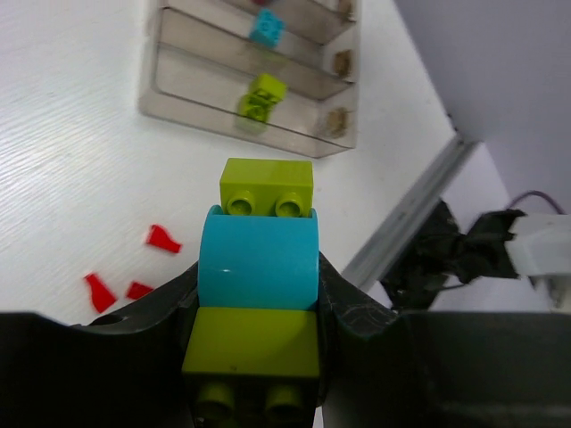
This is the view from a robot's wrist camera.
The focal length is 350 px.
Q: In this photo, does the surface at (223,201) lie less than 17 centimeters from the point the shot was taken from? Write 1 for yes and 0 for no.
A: 1
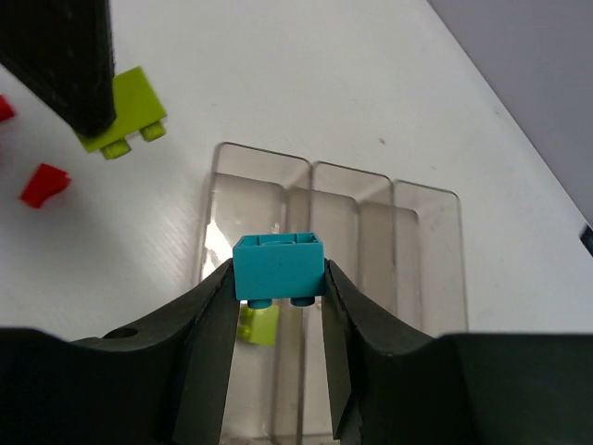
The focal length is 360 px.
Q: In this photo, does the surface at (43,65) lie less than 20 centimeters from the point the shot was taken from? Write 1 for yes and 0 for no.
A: 1
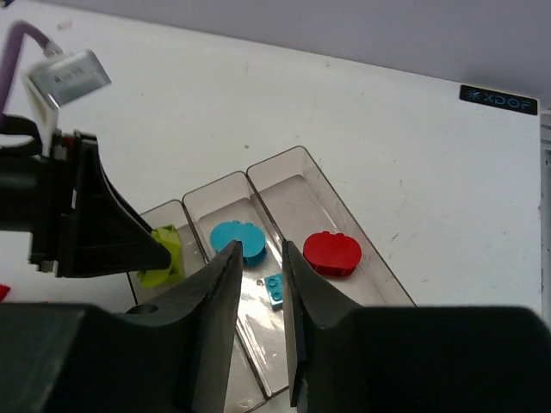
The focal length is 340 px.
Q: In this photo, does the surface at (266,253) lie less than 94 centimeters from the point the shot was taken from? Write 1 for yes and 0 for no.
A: 1
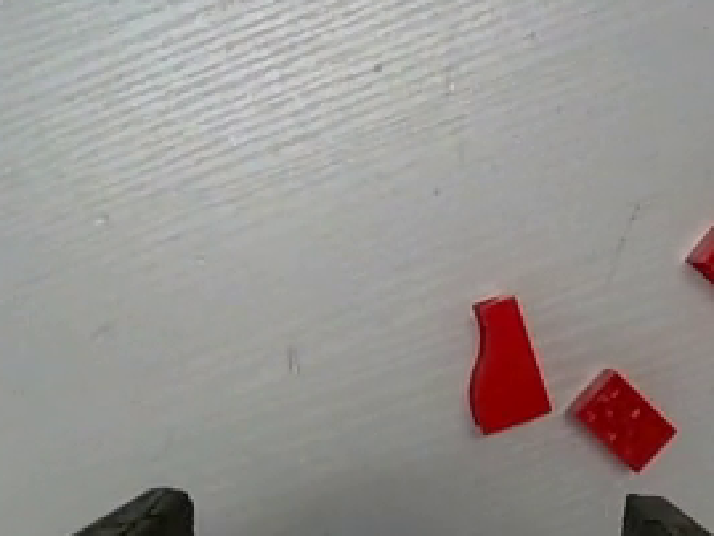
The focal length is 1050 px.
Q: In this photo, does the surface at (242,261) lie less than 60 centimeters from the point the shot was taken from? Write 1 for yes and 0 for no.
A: 1
